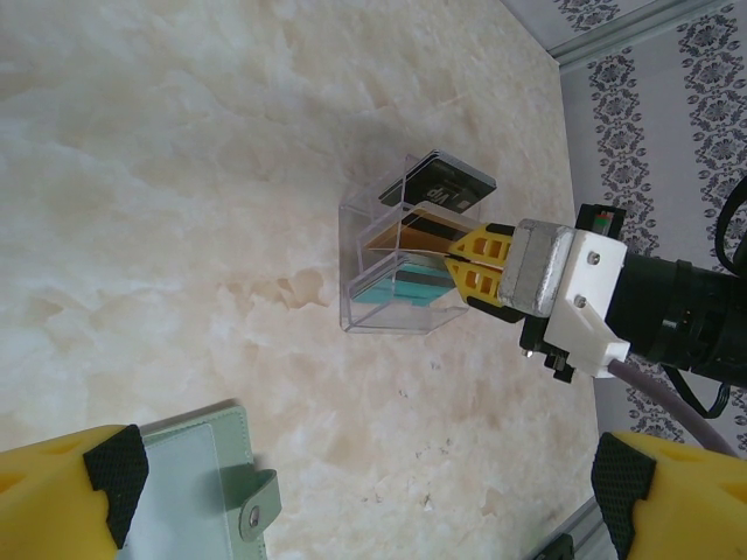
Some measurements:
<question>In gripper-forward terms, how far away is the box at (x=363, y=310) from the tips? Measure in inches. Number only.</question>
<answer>9.3</answer>
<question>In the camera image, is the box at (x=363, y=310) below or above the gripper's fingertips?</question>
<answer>above</answer>
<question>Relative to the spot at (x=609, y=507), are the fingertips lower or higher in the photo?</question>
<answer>higher</answer>
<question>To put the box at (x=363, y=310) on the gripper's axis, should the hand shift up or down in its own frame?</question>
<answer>down</answer>
